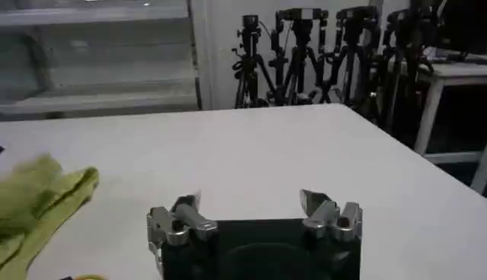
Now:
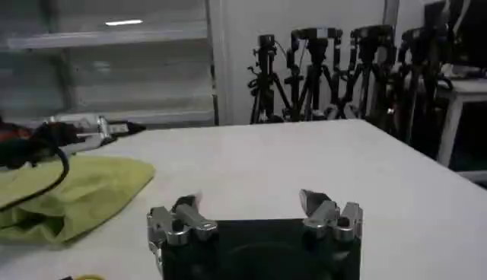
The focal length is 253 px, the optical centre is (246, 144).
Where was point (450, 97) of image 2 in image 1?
[431, 81]
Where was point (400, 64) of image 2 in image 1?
[385, 46]
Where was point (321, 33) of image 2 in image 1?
[306, 14]
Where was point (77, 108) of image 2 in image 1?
[52, 91]
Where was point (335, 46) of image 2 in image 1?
[321, 28]
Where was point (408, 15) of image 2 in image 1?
out of view
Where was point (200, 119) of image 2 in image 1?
[182, 102]
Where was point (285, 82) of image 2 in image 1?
[270, 65]
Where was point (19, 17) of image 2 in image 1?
out of view
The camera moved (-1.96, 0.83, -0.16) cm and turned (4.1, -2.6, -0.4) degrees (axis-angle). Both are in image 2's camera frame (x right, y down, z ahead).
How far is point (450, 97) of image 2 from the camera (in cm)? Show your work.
In image 1: (431, 81)
Lens distortion: small
With the camera's turn undone = (431, 81) rotated by (-4.1, 2.6, 0.4) degrees = (447, 99)
Shift in x = 447 - 450 = -3 px, too small to triangulate
Depth ≈ 122.5 cm
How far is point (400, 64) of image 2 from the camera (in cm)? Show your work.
In image 1: (385, 46)
Lens distortion: small
With the camera's turn undone = (385, 46) rotated by (-4.1, 2.6, 0.4) degrees = (397, 65)
Shift in x = 397 - 400 = -3 px, too small to triangulate
Depth ≈ 143.4 cm
